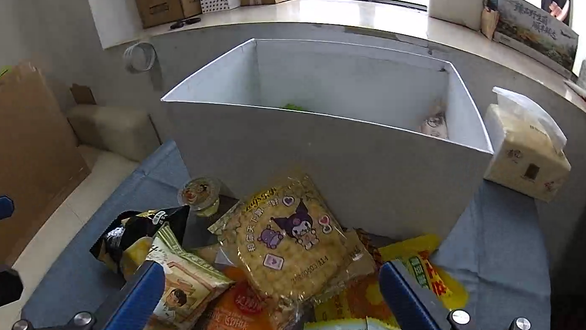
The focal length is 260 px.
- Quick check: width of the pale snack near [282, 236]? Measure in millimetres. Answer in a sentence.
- From the image, the width of the pale snack near [282, 236] is estimated at 72 mm.
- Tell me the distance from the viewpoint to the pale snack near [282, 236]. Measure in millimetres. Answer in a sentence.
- The pale snack near [282, 236] sits 174 mm from the camera.
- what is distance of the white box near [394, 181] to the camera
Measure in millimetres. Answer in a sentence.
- In this image, the depth of the white box near [394, 181] is roughly 179 mm.
